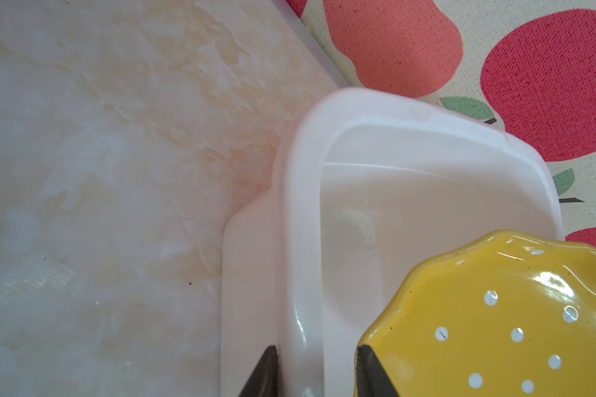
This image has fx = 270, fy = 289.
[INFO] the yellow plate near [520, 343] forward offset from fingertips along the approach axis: 3.8 cm.
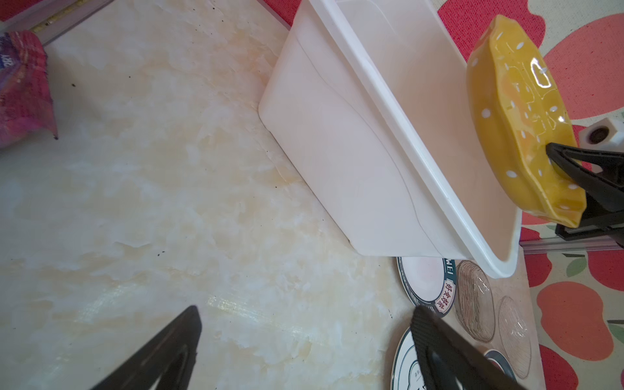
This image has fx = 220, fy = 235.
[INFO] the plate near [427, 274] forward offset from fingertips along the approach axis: 24.6 cm.
